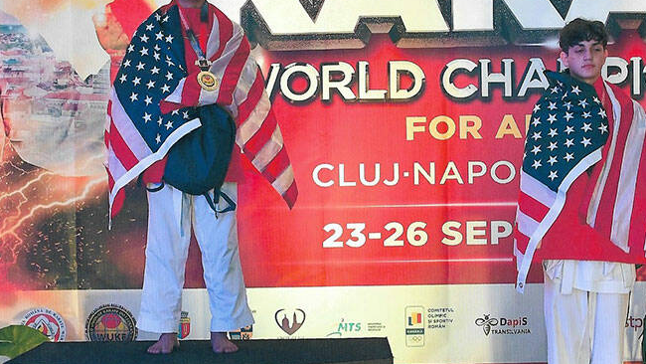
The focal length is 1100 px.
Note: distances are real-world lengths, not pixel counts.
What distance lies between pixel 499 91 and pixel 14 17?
2264 mm

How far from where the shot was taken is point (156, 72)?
3.85 metres

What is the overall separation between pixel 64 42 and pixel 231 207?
5.47ft

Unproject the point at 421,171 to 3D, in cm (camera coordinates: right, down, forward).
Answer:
(46, -5, 514)

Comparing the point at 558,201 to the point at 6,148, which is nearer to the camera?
the point at 558,201

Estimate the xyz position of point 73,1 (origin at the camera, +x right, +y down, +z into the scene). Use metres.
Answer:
(-1.15, -0.83, 5.12)

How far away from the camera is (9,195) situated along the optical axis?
517cm

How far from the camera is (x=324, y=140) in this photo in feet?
16.9

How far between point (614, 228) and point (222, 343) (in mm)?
1412

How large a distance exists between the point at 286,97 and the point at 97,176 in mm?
951

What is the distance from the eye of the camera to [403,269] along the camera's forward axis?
16.9ft

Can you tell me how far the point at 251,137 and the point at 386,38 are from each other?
1345 mm

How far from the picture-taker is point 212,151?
3826mm

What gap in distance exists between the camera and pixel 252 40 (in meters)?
5.12

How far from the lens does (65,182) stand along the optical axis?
203 inches

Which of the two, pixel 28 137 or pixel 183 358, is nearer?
pixel 183 358

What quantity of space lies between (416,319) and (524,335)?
51 centimetres

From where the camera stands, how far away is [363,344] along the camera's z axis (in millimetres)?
4028

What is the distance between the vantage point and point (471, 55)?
201 inches

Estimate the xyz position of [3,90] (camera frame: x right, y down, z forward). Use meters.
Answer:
(-1.47, -0.42, 5.14)

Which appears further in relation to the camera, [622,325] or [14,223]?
[14,223]
